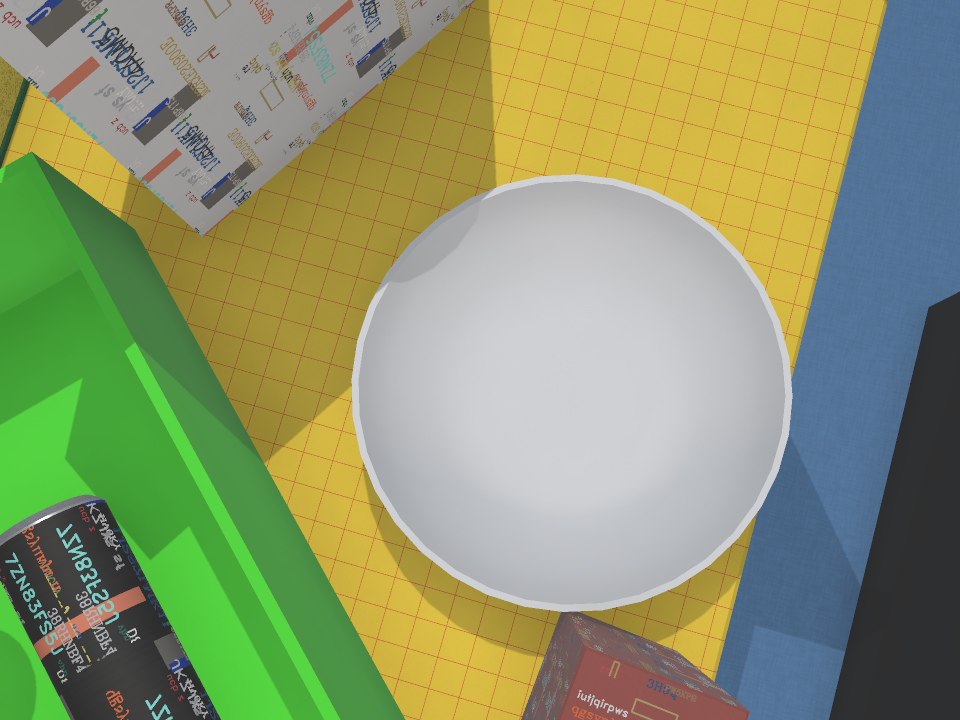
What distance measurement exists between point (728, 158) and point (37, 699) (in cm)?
40.7

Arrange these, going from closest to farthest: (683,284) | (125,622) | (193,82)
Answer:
(193,82)
(125,622)
(683,284)

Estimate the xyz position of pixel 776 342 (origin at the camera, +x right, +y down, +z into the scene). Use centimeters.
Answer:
(12.8, -0.8, 49.7)

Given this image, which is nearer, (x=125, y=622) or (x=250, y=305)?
(x=125, y=622)

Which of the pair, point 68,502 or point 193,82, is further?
point 68,502

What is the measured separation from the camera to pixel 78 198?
0.470 metres

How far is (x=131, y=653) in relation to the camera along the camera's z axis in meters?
0.477

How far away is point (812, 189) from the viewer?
0.548m

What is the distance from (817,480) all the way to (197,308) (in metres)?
1.055

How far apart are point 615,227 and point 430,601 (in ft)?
0.624

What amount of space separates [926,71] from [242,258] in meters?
1.216

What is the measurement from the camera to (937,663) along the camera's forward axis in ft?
3.652

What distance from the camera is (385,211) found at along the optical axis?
1.813 feet

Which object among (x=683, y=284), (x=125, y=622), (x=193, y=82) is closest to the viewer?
(x=193, y=82)

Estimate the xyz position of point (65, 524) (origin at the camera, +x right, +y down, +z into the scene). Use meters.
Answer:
(-0.174, 0.069, 0.486)

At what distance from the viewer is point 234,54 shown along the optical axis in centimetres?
43.4

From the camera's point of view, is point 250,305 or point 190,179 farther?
point 250,305

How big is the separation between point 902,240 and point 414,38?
3.552 feet

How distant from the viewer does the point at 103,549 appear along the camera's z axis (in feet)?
1.610

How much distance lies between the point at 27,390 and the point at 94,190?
0.101 metres

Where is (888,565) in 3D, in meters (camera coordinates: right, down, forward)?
(0.472, 0.237, 1.334)

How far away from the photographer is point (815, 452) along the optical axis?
143.6 cm

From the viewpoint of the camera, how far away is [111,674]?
0.473m
